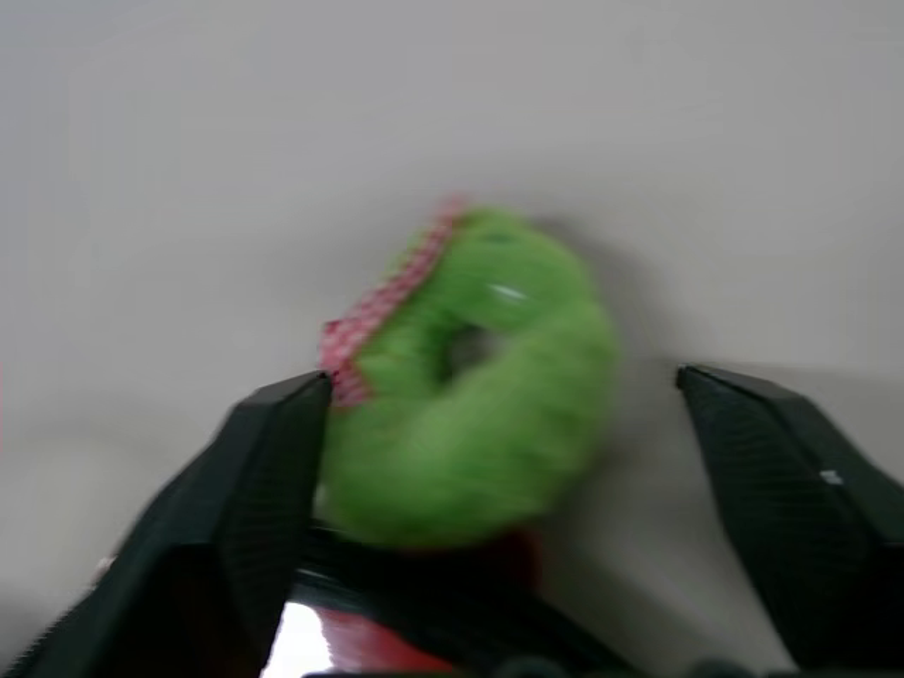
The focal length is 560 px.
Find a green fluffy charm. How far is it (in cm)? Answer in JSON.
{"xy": [444, 459], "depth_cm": 9.5}
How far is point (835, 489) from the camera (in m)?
0.065
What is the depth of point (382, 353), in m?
0.111
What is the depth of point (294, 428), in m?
0.082
